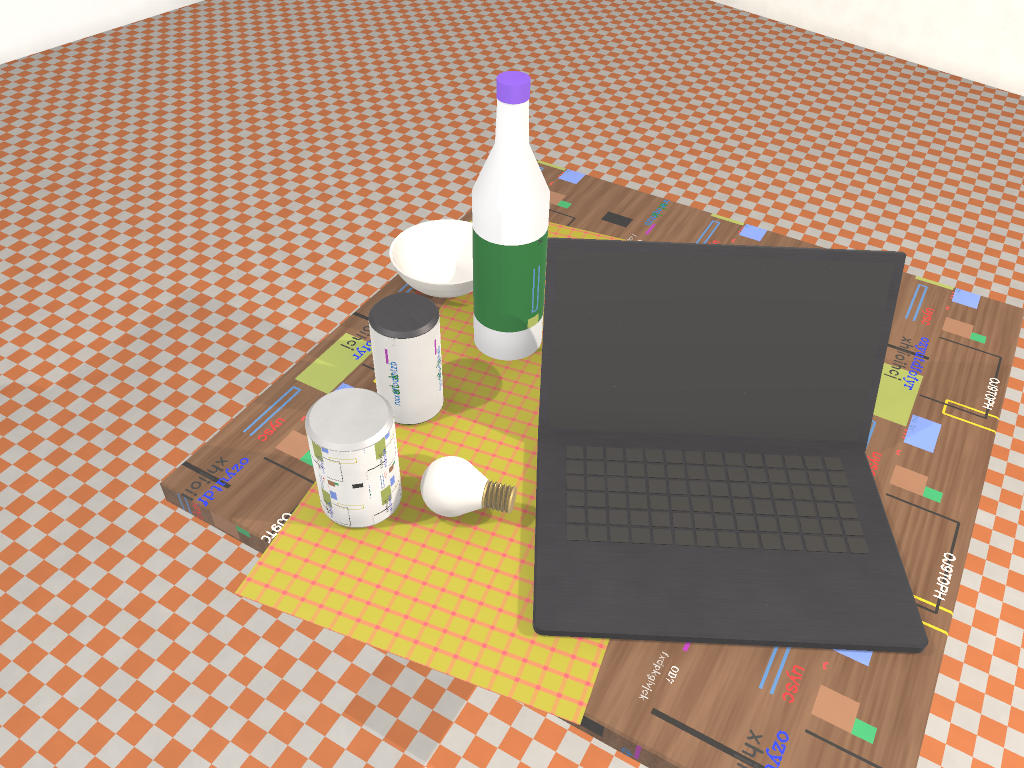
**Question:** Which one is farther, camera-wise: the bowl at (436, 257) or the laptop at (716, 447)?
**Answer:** The bowl

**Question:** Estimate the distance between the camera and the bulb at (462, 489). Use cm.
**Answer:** ~76.4 centimeters

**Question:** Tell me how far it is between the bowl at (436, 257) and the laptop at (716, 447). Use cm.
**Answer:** ~42.6 centimeters

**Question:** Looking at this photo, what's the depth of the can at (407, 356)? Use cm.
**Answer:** ~81.1 centimeters

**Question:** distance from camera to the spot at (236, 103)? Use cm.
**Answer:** ~270.4 centimeters

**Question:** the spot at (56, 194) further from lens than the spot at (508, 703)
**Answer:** Yes

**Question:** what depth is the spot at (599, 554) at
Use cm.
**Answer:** ~75.7 centimeters

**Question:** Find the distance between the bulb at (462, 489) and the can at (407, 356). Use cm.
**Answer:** ~13.8 centimeters

